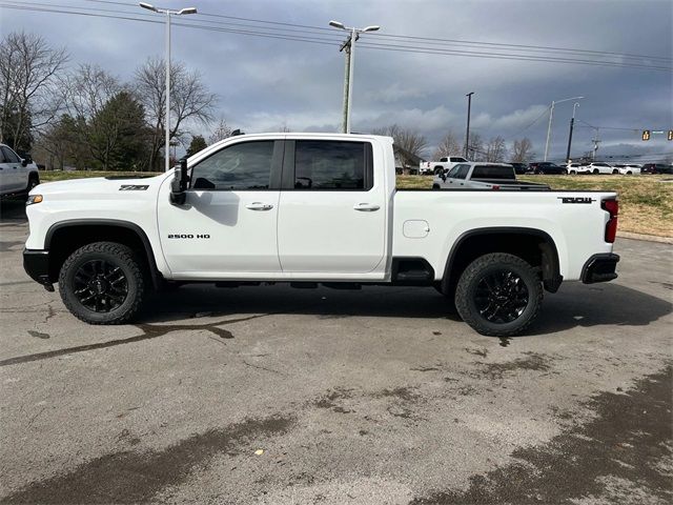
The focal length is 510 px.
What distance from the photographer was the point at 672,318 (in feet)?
20.8

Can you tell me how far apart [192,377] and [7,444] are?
1309 mm

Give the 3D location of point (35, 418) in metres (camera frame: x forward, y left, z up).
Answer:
(3.36, 1.98, -1.09)

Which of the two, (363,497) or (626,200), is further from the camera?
(626,200)

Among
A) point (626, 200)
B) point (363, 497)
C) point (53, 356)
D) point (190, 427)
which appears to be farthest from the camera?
point (626, 200)

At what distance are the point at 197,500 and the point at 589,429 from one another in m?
2.55

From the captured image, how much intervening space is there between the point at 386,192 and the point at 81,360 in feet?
10.3

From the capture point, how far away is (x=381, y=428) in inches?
132

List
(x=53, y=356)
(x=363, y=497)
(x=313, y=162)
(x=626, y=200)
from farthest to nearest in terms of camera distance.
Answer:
(x=626, y=200), (x=313, y=162), (x=53, y=356), (x=363, y=497)

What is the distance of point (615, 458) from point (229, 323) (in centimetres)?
369

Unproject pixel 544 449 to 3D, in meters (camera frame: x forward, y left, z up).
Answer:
(3.17, -1.28, -1.22)

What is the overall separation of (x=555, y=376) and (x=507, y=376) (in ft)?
1.40

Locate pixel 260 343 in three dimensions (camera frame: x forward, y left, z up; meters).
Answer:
(4.85, 0.72, -0.86)

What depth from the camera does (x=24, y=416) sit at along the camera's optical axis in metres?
3.38

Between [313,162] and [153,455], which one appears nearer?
[153,455]

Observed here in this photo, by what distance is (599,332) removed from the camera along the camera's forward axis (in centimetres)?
558

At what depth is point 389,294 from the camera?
22.9ft

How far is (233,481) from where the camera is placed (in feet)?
9.07

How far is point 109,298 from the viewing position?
525 cm

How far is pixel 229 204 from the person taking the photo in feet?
16.6

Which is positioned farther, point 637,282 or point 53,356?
point 637,282

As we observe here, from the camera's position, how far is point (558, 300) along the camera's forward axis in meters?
6.96

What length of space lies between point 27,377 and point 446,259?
378 centimetres
